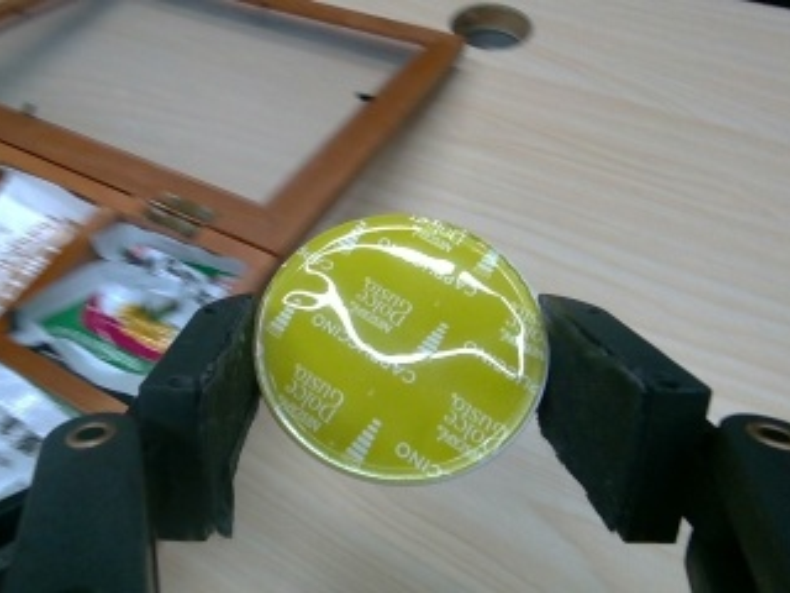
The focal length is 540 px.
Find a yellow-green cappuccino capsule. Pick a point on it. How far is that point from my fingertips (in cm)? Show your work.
Where the fingertips would meet: at (389, 327), depth ≈ 11.2 cm
Yellow-green cappuccino capsule: at (401, 352), depth ≈ 8.8 cm
Forward = object depth - fingertip depth = 8.8 - 11.2 = -2.4 cm
Right of the fingertips ≈ 0.0 cm
Down from the fingertips ≈ 0.3 cm
Total distance = √(forward² + right² + down²) = √((-2.4)² + 0.0² + 0.3²) = 2.4 cm
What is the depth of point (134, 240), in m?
0.189
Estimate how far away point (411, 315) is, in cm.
8.9
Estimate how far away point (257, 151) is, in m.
0.277
